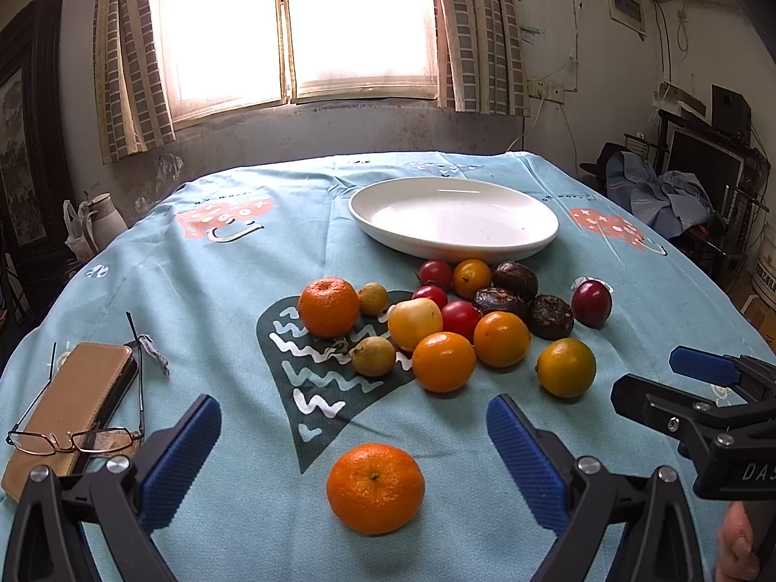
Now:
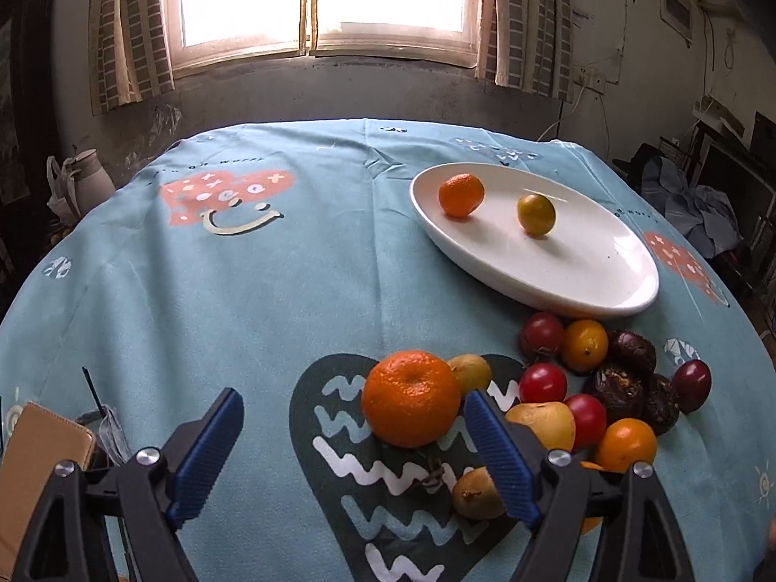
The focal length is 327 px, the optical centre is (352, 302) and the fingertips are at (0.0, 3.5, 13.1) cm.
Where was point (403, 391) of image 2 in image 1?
[318, 293]
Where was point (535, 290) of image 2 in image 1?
[427, 242]
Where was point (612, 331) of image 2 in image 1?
[494, 266]
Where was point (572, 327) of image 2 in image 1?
[458, 266]
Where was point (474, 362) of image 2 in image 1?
[372, 287]
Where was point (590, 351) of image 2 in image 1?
[468, 278]
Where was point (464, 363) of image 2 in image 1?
[366, 288]
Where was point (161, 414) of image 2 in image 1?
[181, 333]
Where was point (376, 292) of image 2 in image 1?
[322, 264]
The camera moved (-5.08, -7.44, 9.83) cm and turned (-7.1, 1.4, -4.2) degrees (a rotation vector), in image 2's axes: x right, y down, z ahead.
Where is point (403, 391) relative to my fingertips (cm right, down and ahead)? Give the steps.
Match in image 1: (318, 293)
Lens distortion: small
Without the rotation = (318, 293) rotated by (7.1, -1.4, 4.2) degrees = (312, 249)
Shift in y = 249 - 391 = -142 px
Pixels from centre = 249 - 302 = -53 px
Depth = (focal length * move down - pixels from centre * move ahead) / shift = (327 * (-7.44) - (-53) * 9.83) / (-142) = (-2432.88 - (-520.99)) / (-142) = -1911.89 / (-142) = 13.5 cm
Right of the camera ~ 2.2 cm
Down from the camera ~ 3.8 cm
Offset = (right, down, depth) - fingertips = (2.2, 3.8, 13.5) - (0.0, 3.5, 13.1) = (2.2, 0.3, 0.4) cm
Between the fingers? maybe
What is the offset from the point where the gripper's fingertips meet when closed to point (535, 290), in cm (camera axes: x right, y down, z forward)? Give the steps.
Match in image 1: (427, 242)
Lens distortion: too large to triangulate
Depth by eye ~ 17.4 cm
Right of the camera ~ 11.0 cm
Down from the camera ~ -0.8 cm
Offset = (right, down, depth) - fingertips = (11.0, -0.8, 17.4) - (0.0, 3.5, 13.1) = (11.0, -4.3, 4.3) cm
Between the fingers? no
